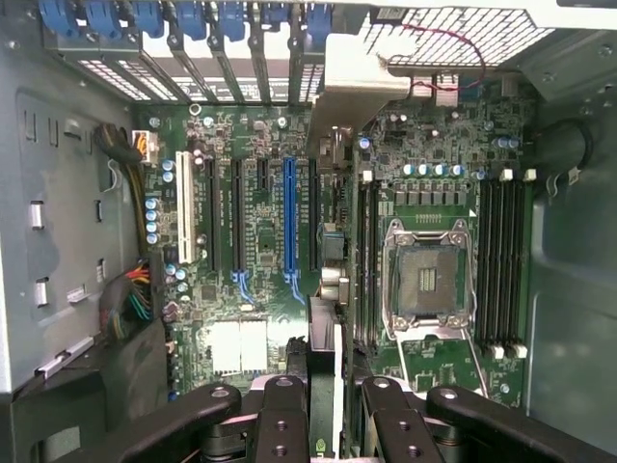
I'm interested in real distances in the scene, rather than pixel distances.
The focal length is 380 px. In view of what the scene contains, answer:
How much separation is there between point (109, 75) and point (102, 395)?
0.184 meters

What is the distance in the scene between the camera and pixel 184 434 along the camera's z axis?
85 mm

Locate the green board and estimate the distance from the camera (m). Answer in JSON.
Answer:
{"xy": [255, 289], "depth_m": 0.314}

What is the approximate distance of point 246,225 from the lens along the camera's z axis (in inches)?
12.18

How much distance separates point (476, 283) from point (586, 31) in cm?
19.5

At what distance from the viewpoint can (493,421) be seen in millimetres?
87

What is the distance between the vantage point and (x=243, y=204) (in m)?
0.308

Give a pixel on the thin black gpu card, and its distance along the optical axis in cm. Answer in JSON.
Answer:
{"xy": [326, 338], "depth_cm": 13.2}

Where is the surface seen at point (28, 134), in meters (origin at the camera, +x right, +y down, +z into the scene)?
(-0.133, -0.048, 0.179)

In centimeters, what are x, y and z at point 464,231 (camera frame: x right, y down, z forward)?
(13.3, -0.4, 32.1)

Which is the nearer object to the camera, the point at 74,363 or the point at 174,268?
the point at 74,363

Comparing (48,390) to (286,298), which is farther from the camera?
(286,298)

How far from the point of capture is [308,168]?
1.010ft

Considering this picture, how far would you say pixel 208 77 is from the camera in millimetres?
239

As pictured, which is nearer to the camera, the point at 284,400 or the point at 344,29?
the point at 284,400

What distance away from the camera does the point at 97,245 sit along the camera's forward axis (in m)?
0.245

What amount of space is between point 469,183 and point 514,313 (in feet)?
0.390

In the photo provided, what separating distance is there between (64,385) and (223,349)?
5.55 inches

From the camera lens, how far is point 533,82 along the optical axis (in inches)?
10.28
